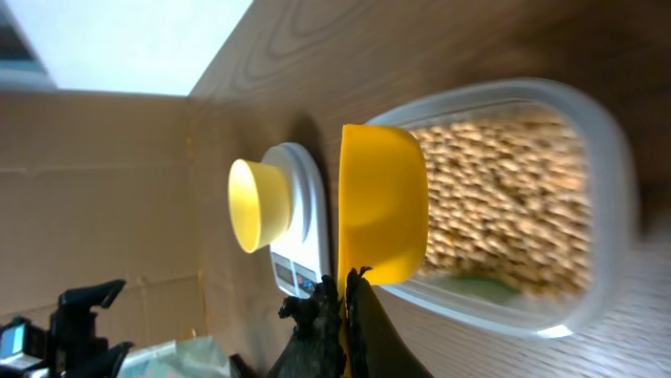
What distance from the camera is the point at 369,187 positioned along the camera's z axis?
0.368 ft

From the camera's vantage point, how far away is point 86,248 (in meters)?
0.997

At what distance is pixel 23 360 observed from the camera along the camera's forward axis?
16.39 inches

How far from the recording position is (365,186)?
0.368ft

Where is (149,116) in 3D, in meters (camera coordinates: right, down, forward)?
(-0.582, -0.226, 1.078)

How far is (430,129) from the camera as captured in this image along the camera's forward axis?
20.6 cm

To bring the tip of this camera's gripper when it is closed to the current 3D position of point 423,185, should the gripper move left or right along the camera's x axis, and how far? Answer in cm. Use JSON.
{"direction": "right", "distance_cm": 3.1}

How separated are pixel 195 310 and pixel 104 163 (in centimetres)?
55.8

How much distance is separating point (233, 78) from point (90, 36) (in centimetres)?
28.9

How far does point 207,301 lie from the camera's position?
3.684 ft

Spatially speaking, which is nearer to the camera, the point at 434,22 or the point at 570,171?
the point at 570,171

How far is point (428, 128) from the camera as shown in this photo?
8.12 inches

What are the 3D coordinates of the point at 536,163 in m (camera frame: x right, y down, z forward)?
(0.099, -0.012, 0.164)

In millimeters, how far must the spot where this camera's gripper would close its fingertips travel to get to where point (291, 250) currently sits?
376

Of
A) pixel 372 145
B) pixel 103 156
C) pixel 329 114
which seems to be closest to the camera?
pixel 372 145

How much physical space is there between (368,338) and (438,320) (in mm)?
249

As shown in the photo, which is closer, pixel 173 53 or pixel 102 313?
pixel 173 53

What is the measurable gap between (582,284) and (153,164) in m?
1.166

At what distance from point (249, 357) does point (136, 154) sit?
0.710 metres

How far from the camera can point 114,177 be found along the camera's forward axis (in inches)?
40.55

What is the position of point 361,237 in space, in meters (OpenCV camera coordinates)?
(0.009, 0.016, 0.109)

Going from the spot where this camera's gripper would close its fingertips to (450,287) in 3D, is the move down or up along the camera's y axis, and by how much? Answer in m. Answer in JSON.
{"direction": "down", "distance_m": 0.023}

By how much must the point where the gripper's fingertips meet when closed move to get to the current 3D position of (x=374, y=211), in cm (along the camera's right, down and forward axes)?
(1.4, -2.7, 1.6)

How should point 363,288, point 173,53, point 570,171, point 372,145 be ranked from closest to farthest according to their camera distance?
point 363,288 → point 372,145 → point 570,171 → point 173,53

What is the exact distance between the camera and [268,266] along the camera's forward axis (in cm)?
60.5

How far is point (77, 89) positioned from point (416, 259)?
1203 mm

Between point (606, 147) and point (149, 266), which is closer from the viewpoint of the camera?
point (606, 147)
